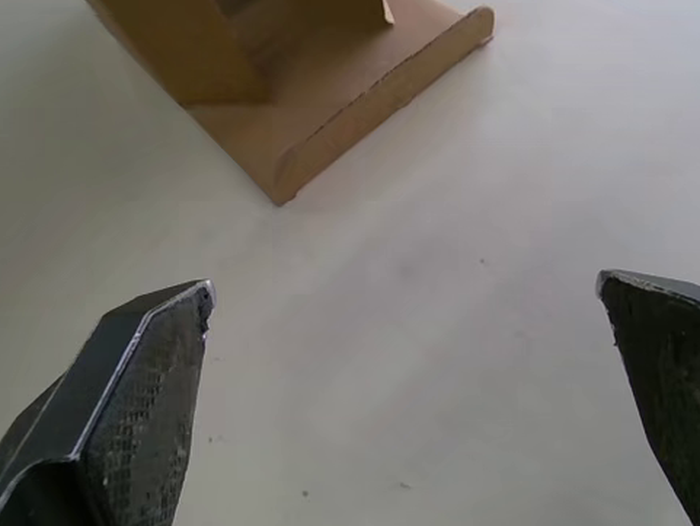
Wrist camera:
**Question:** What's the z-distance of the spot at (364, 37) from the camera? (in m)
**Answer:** 0.213m

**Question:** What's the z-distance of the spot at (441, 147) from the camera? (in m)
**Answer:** 0.179m

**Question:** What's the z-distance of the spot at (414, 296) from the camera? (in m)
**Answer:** 0.154m

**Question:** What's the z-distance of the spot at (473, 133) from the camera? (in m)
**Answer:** 0.178m

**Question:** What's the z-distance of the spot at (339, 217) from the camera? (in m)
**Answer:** 0.176m

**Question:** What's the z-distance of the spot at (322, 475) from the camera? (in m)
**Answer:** 0.136m

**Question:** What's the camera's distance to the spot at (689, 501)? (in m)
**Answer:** 0.076m

